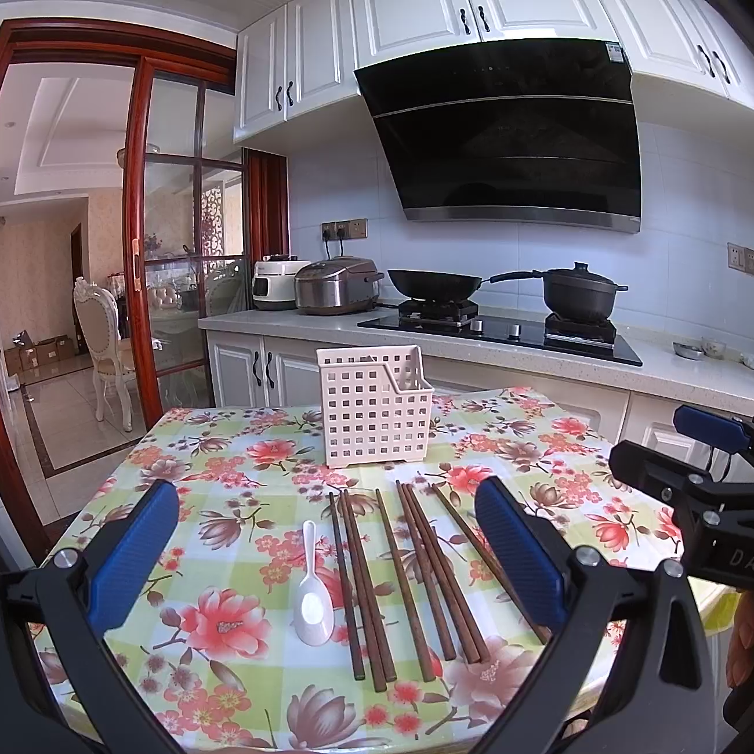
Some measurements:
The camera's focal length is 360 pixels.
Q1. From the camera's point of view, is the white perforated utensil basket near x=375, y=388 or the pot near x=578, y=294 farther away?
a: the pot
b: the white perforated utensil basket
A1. a

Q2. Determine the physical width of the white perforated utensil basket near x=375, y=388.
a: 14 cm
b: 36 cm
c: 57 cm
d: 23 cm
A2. a

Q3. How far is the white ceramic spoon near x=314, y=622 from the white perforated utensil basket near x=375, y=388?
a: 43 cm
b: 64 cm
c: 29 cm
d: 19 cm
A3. c

